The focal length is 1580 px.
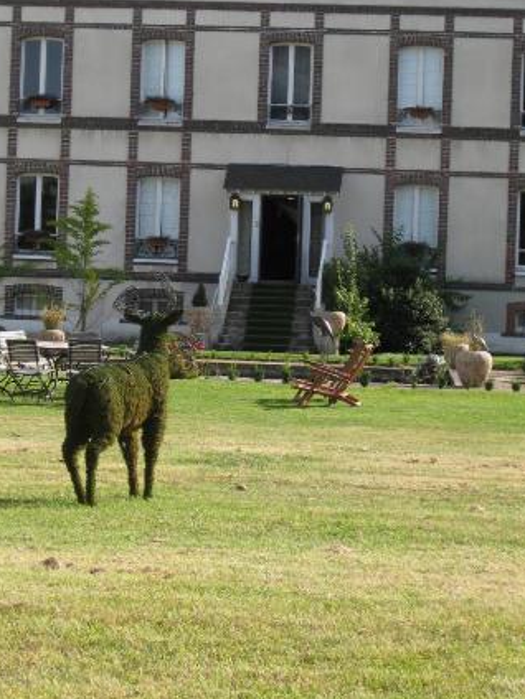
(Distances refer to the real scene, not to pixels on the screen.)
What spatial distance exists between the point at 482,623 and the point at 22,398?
1440 centimetres

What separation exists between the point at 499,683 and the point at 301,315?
27.4 metres

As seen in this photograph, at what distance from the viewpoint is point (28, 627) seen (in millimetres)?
7060

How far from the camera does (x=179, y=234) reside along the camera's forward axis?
35.9 m

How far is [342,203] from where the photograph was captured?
35760mm

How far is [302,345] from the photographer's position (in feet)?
107

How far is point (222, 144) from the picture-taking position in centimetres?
3587

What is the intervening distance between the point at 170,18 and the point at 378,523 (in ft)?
87.4

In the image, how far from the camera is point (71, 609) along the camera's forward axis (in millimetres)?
7450

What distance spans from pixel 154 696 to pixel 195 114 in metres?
30.6

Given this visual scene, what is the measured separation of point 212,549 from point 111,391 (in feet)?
6.98

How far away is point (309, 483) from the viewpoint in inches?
512

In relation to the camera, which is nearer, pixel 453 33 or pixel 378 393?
pixel 378 393

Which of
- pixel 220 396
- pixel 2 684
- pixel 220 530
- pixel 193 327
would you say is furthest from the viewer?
pixel 193 327

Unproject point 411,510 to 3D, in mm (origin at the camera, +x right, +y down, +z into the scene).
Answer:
(1097, 1183, 11593)

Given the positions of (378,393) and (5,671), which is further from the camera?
(378,393)

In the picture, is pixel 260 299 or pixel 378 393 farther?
pixel 260 299

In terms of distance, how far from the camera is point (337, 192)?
3529 cm

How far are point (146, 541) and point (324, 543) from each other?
3.66 feet

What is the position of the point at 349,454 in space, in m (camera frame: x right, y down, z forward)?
(0.85, 1.03, 15.49)

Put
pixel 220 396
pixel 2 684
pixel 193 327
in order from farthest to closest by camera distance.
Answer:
pixel 193 327 > pixel 220 396 > pixel 2 684

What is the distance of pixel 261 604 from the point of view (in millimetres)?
7737

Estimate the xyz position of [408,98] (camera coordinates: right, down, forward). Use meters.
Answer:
(3.30, -5.68, 35.72)
